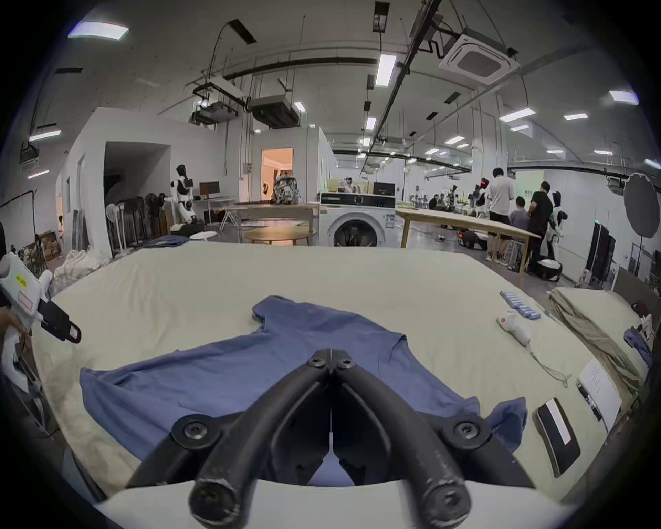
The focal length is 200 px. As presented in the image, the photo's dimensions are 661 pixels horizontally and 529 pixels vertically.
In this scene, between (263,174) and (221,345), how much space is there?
706.3 cm

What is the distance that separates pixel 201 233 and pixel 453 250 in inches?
164.82

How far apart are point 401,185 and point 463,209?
9.780ft

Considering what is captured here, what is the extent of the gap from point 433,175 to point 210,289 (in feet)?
29.114

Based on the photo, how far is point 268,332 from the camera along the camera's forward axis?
1.233 feet

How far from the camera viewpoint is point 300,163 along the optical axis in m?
5.789

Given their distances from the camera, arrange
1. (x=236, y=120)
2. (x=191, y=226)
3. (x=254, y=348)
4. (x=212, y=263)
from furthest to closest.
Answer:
(x=236, y=120) > (x=191, y=226) > (x=212, y=263) > (x=254, y=348)

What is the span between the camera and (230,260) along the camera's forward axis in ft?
2.530

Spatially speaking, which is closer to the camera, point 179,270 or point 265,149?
point 179,270

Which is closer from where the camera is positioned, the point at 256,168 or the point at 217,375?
the point at 217,375

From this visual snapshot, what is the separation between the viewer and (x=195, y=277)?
596 mm

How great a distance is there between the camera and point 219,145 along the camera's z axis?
4920mm

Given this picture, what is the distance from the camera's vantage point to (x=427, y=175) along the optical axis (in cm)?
709.3

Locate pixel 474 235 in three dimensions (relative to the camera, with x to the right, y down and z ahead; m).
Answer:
(2.955, -0.591, 3.296)

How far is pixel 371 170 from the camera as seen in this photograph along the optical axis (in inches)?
298.91

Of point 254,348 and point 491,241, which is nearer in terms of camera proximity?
point 254,348

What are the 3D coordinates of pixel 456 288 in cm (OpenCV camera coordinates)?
(44.5, 8.3, 59.6)

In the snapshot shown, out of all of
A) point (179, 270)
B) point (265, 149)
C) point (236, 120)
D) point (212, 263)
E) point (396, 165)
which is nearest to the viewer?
point (179, 270)

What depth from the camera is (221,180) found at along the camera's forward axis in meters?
5.318

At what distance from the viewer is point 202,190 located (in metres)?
4.326

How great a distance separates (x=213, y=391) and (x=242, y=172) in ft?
21.842

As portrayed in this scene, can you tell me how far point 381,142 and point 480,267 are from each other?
8.463m

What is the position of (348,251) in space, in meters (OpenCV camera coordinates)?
(0.087, -0.063, 0.954)
